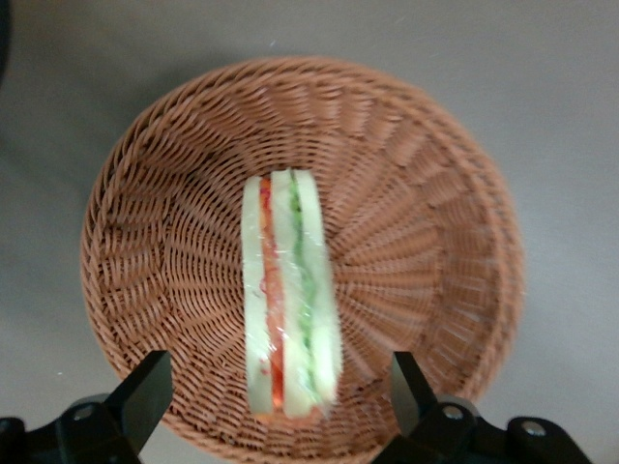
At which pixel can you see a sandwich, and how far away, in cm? column 288, row 301, 20.7 centimetres
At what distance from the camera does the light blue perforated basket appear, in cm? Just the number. Not in frame
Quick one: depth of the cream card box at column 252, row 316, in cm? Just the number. Not in frame
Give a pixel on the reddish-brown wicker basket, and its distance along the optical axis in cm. column 426, row 233, 27.4 centimetres
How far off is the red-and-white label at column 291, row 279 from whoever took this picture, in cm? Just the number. Red-and-white label not visible
